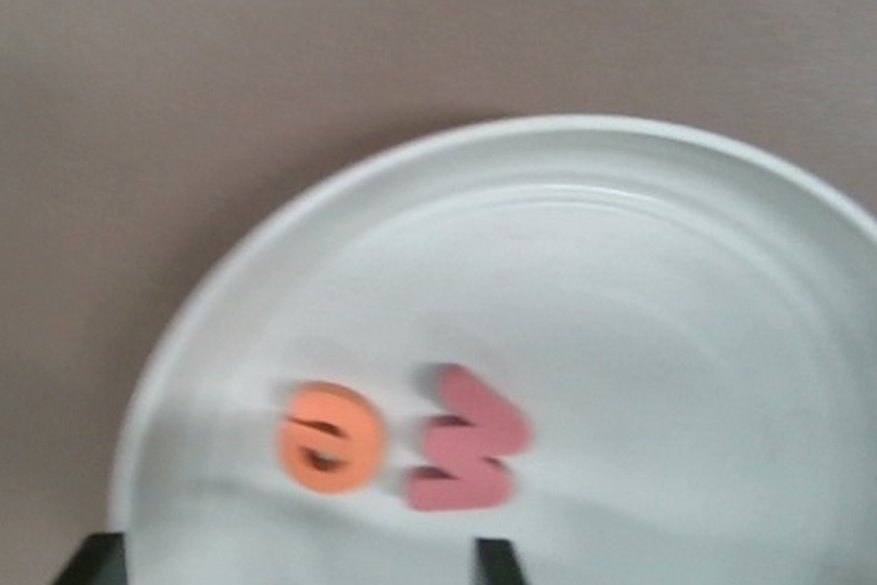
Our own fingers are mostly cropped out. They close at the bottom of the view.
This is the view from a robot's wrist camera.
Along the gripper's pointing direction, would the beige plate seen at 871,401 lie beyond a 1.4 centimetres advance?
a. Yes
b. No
a. Yes
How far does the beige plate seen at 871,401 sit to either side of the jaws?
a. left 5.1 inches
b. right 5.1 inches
b. right 5.1 inches
